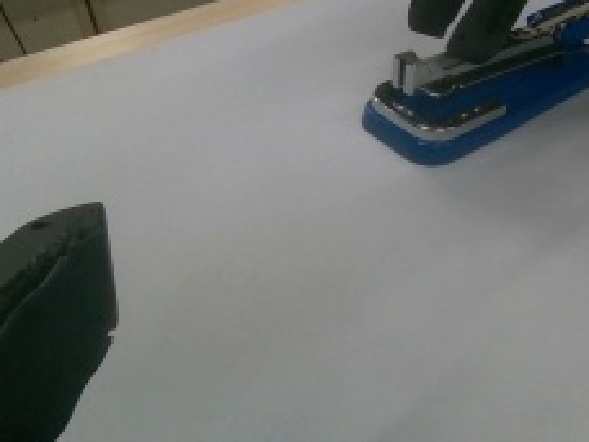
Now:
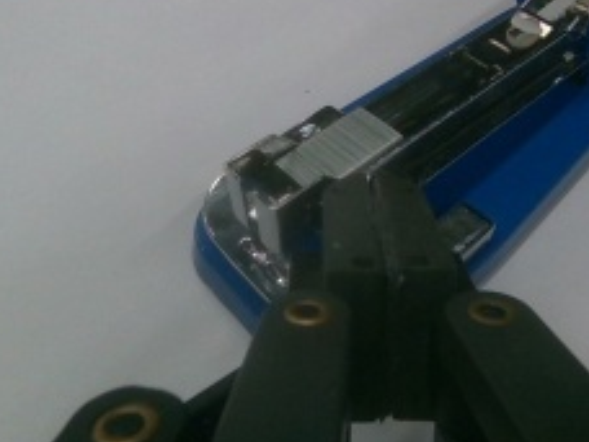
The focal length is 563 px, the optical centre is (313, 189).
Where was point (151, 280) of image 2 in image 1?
[342, 130]
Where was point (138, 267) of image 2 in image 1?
[335, 126]
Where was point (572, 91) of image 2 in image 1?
[554, 68]
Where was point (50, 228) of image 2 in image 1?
[291, 111]
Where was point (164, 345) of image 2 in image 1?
[351, 149]
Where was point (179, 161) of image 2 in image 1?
[351, 92]
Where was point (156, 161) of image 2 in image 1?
[339, 92]
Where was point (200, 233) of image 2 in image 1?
[369, 107]
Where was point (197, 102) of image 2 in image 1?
[358, 72]
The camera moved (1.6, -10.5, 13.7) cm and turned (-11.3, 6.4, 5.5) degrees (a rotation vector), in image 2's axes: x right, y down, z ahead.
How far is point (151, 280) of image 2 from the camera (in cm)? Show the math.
Same point in image 1: (342, 130)
Lens distortion: small
Without the rotation = (342, 130) rotated by (11.3, -6.4, -5.5) degrees = (267, 14)
Shift in y = 14 − 280 = -266 px
Pixels from centre = 14 − 189 = -175 px
Depth = (focal length × move down − pixels from centre × move ahead) / shift = (563 × (-10.5) − (-175) × 13.7) / (-266) = (-5911.5 − (-2397.5)) / (-266) = -3514 / (-266) = 13.2 cm
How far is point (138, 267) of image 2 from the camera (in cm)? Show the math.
Same point in image 1: (335, 126)
Lens distortion: small
Without the rotation = (335, 126) rotated by (11.3, -6.4, -5.5) degrees = (260, 10)
Shift in y = 10 − 267 = -257 px
Pixels from centre = 10 − 189 = -179 px
Depth = (focal length × move down − pixels from centre × move ahead) / shift = (563 × (-10.5) − (-179) × 13.7) / (-257) = (-5911.5 − (-2452.3)) / (-257) = -3459.2 / (-257) = 13.5 cm
